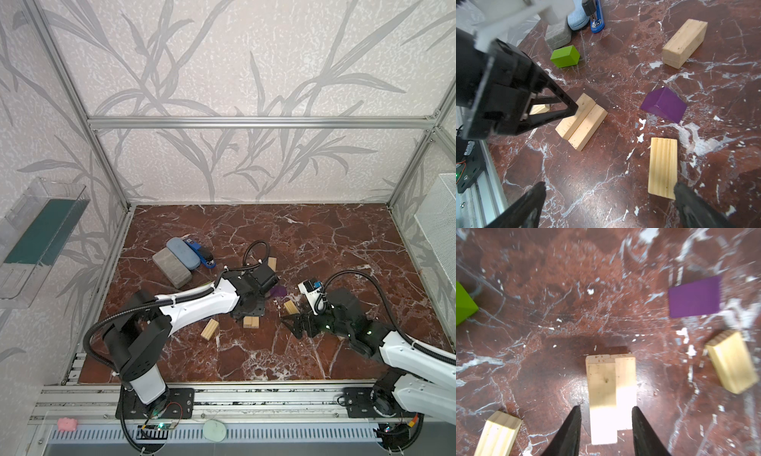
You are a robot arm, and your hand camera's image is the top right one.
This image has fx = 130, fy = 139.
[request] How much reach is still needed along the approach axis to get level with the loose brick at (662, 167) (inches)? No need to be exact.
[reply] 2
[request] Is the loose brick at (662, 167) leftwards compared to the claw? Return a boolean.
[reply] false
